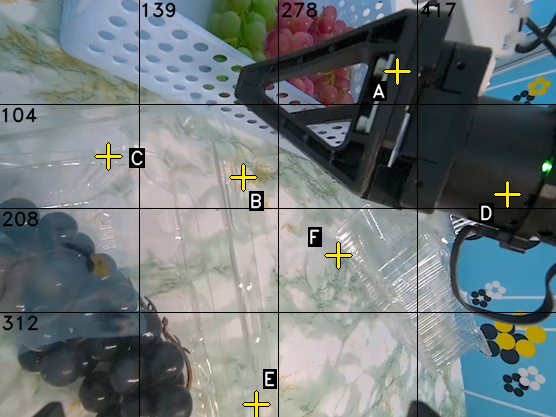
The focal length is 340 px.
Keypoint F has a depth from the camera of 42.1 centimeters.
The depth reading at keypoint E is 28.4 centimeters.
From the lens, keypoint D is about 16.6 centimeters away.
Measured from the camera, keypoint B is 31.6 centimeters away.
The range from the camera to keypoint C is 21.8 centimeters.
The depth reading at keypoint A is 13.6 centimeters.
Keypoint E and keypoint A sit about 25.7 centimeters from each other.
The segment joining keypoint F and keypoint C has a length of 28.6 centimeters.
